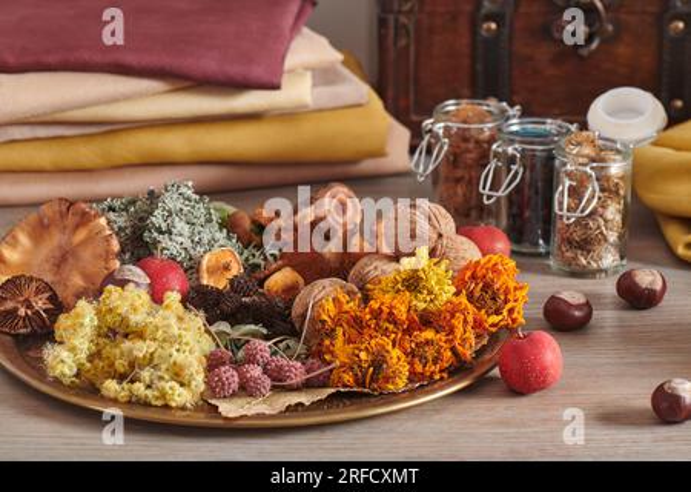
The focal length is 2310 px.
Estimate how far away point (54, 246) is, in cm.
128.3
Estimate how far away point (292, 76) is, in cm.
148.6
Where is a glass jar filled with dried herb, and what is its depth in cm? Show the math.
Position in the image: (591, 205)
Opposite edges: (588, 275), (595, 132)
Apparent span = sqrt((595 - 588)^2 + (275 - 132)^2) = 143 px
Real span ≈ 8.2 cm
Depth = focal length * real span / apparent span = 2310 * 8.2 / 143 = 132.5 cm
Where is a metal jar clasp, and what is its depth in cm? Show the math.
Position in the image: (498, 163)
Opposite edges: (487, 203), (512, 146)
Apparent span = sqrt((512 - 487)^2 + (203 - 146)^2) = 62 px
Real span ≈ 3.7 cm
Depth = focal length * real span / apparent span = 2310 * 3.7 / 62 = 137.9 cm
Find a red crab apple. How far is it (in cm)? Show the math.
Position in the image: (530, 362)
Opposite edges: (502, 378), (558, 346)
Apparent span = sqrt((558 - 502)^2 + (378 - 346)^2) = 64 px
Real span ≈ 3.3 cm
Depth = focal length * real span / apparent span = 2310 * 3.3 / 64 = 119.1 cm
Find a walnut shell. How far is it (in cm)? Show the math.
Position in the image: (415, 228)
Opposite edges: (376, 243), (450, 214)
Apparent span = sqrt((450 - 376)^2 + (243 - 214)^2) = 79 px
Real span ≈ 4.4 cm
Depth = focal length * real span / apparent span = 2310 * 4.4 / 79 = 128.7 cm
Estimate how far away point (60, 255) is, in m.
1.280
